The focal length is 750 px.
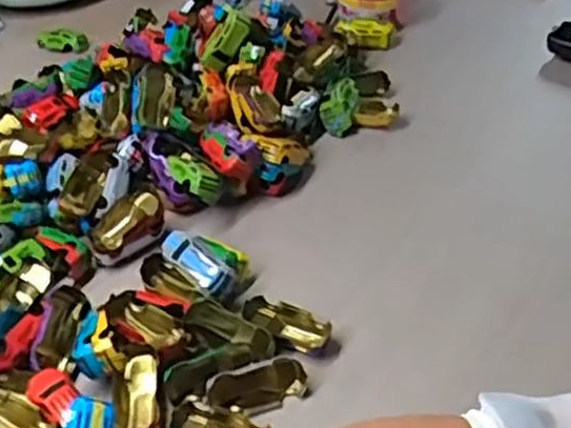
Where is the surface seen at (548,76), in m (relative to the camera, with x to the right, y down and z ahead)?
(0.263, -0.138, 0.749)

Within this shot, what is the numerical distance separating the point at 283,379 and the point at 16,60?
583 millimetres

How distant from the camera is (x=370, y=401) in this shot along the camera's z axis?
0.539m

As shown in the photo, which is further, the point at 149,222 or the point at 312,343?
the point at 149,222

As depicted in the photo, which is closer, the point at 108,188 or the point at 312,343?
the point at 312,343

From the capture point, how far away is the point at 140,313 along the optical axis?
55.4 cm

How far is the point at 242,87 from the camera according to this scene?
2.342 ft

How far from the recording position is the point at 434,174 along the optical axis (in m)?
0.709

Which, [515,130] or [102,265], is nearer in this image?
[102,265]

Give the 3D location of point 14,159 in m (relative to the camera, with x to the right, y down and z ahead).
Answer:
(-0.232, -0.047, 0.640)

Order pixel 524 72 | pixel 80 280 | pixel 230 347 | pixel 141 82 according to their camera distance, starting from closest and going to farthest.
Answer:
pixel 230 347 → pixel 80 280 → pixel 141 82 → pixel 524 72

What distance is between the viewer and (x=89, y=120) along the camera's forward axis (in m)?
0.710

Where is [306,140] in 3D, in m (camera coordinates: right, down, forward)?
(0.020, -0.069, 0.705)

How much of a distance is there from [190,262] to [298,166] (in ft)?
0.504

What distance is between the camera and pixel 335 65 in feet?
2.468

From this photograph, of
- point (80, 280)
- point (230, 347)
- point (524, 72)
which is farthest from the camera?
point (524, 72)

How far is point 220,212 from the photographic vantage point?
2.142ft

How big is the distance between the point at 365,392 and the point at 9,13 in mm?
700

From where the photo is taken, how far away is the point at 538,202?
0.691 metres

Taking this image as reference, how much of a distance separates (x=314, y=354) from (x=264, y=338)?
0.123 ft

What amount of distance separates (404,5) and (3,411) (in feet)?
2.051

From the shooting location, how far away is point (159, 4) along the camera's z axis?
3.143 feet

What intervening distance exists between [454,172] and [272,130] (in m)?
0.175
